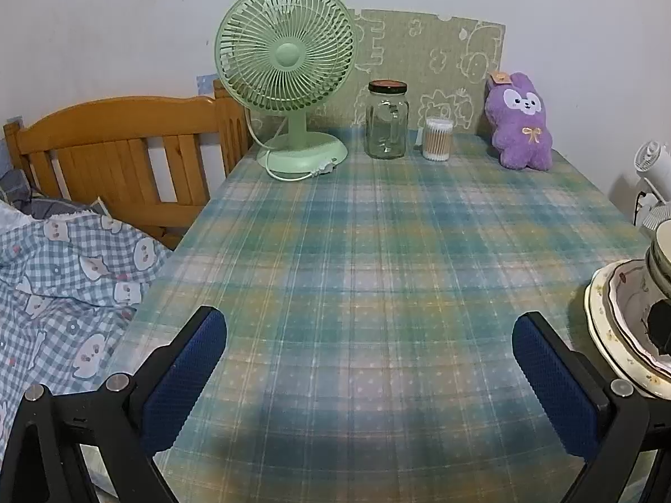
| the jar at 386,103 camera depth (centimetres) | 59.2 |
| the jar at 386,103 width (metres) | 0.077 |
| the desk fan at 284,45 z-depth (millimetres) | 433 |
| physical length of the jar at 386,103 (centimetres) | 14.8 |
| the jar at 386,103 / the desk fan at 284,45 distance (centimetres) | 22.3 |
